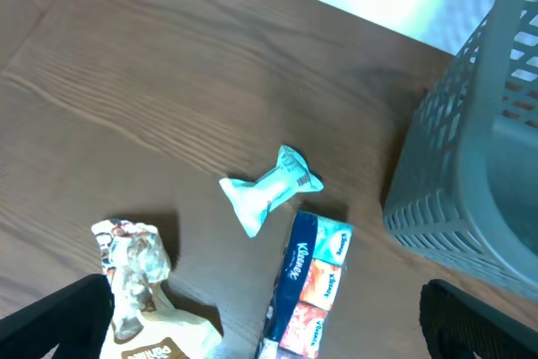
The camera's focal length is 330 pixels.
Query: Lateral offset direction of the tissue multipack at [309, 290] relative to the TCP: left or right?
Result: right
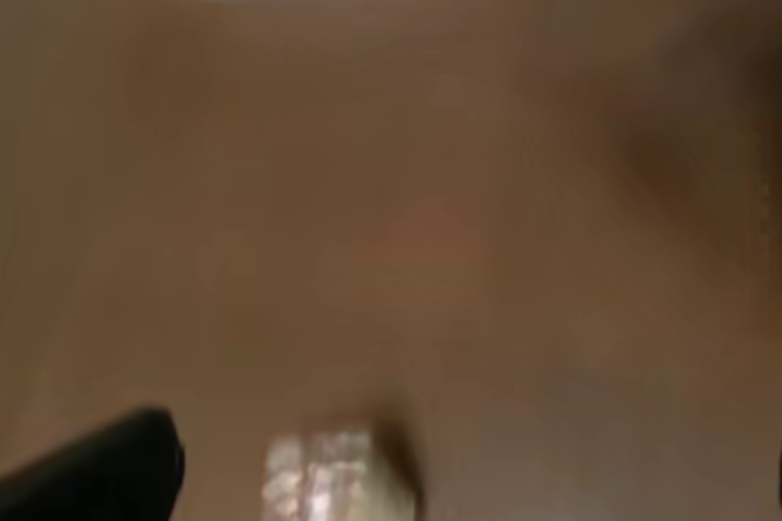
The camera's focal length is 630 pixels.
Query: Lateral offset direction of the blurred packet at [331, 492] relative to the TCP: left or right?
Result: left
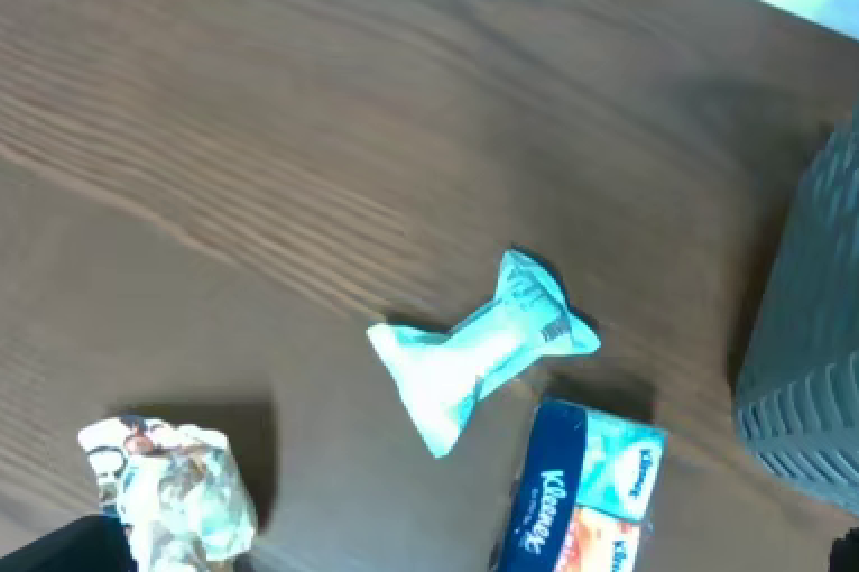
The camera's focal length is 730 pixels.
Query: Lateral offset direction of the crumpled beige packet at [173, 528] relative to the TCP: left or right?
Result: left
